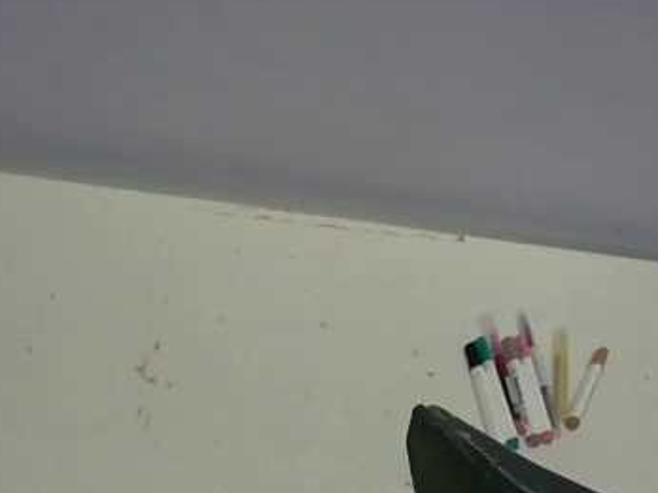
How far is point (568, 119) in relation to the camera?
83.3 centimetres

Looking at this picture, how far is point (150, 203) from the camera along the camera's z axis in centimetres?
75.5

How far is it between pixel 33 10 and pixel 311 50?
262 mm

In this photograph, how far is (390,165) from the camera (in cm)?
83.9

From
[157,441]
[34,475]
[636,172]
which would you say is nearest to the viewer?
[34,475]

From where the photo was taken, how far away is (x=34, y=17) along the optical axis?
664mm

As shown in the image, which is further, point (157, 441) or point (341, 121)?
point (341, 121)

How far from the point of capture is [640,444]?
714 mm

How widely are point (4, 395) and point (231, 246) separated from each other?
0.28 meters

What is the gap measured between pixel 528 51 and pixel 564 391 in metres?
0.34

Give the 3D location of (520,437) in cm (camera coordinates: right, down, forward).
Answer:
(17.0, 17.1, 67.0)

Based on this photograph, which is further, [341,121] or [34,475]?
[341,121]

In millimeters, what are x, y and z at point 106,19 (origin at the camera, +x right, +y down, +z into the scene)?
(-206, -210, 676)

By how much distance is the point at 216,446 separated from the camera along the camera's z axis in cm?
56.8

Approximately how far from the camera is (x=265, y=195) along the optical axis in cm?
84.3

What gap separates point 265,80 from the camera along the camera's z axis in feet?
2.44

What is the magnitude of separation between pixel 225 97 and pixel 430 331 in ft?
1.02

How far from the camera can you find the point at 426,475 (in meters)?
0.14

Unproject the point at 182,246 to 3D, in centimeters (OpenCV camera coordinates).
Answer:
(-14.5, 0.0, 72.1)

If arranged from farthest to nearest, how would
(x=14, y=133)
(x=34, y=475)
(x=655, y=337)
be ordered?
(x=655, y=337) → (x=14, y=133) → (x=34, y=475)

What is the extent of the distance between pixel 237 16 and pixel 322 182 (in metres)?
0.22

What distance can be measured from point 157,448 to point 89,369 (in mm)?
91

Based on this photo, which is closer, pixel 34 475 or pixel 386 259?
pixel 34 475
